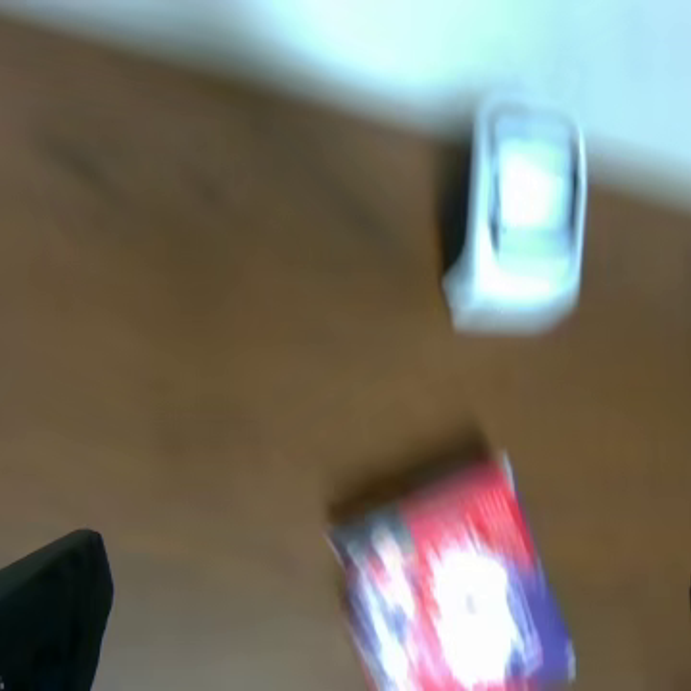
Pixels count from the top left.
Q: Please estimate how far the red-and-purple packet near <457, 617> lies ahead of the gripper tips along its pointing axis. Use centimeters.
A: 19.0
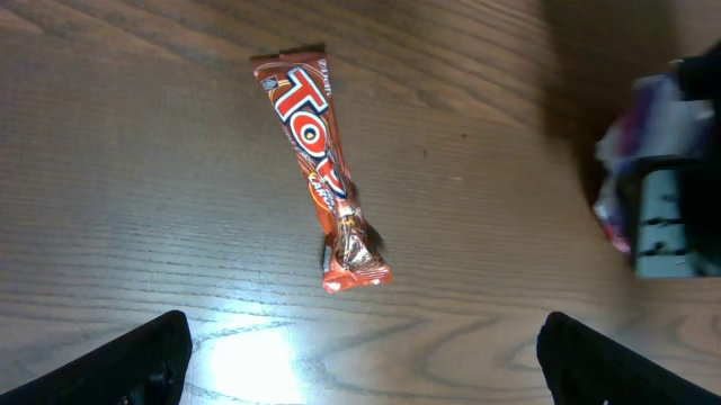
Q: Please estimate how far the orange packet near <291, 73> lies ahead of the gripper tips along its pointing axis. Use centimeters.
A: 17.6
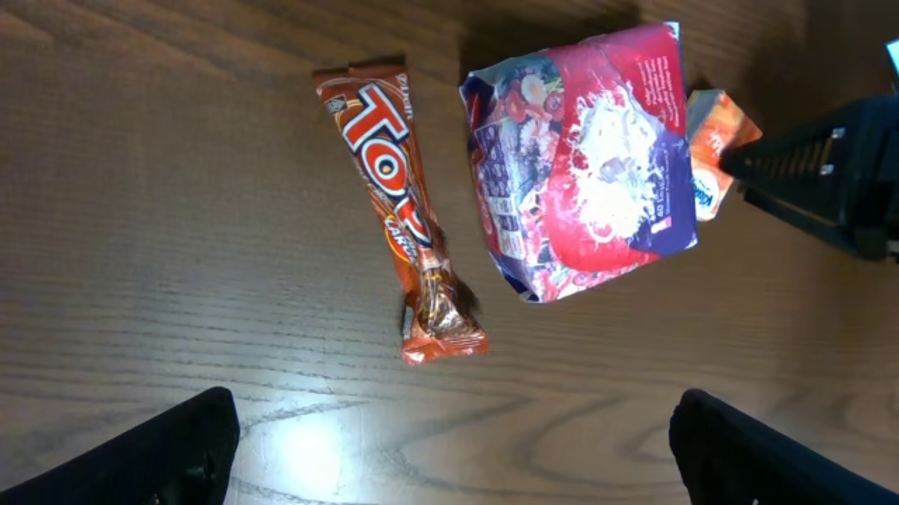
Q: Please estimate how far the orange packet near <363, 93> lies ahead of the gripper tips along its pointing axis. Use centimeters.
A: 17.6
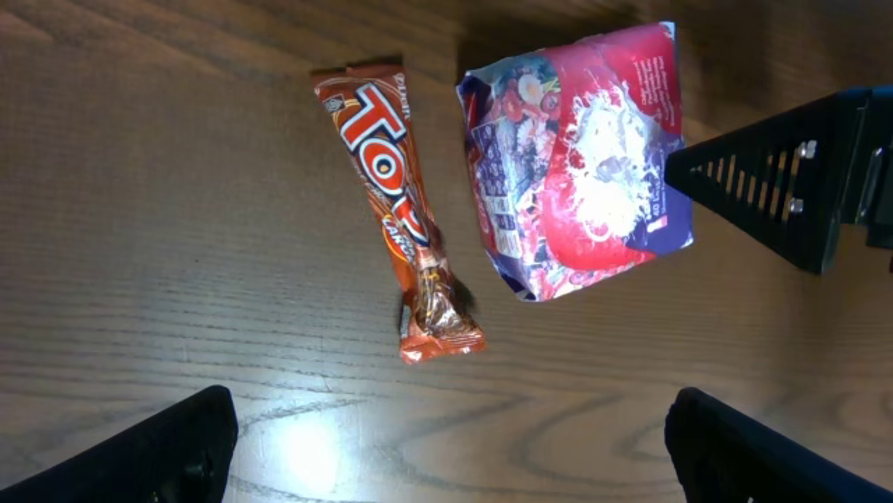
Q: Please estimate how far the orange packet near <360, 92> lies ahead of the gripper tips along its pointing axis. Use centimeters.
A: 17.6
